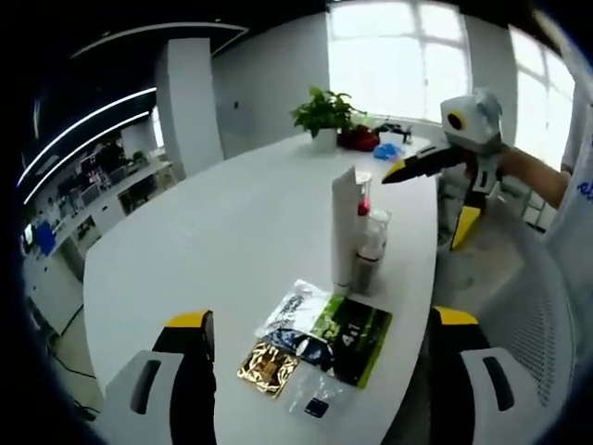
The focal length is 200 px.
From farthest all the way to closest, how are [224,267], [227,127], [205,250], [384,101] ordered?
[227,127] > [384,101] > [205,250] > [224,267]

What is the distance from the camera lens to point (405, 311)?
0.814 feet

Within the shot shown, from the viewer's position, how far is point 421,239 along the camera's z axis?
37.3cm

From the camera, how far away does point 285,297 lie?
0.29m

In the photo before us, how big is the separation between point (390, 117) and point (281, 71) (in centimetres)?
157.5

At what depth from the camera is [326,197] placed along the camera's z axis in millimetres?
554

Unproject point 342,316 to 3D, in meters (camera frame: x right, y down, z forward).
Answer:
(0.037, 0.121, 0.251)

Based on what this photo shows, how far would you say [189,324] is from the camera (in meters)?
0.08

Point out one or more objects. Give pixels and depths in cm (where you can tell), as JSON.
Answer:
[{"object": "grey mesh chair", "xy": [527, 296]}, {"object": "tall white tube", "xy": [345, 228], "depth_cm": 20.5}, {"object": "white table", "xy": [222, 232], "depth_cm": 44.8}, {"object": "potted plant", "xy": [322, 111], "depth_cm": 93.0}]

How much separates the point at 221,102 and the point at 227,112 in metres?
0.24

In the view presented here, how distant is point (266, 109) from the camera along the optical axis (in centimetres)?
242.4

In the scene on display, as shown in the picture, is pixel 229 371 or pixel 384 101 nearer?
pixel 229 371

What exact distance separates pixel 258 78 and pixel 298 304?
3052mm

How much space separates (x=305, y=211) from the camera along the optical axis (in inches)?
19.55

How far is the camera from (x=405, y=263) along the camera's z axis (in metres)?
0.32

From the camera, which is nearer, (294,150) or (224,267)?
(224,267)

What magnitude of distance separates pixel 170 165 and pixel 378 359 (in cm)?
244.6

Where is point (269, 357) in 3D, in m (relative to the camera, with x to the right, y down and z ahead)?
(-0.059, 0.165, 0.208)
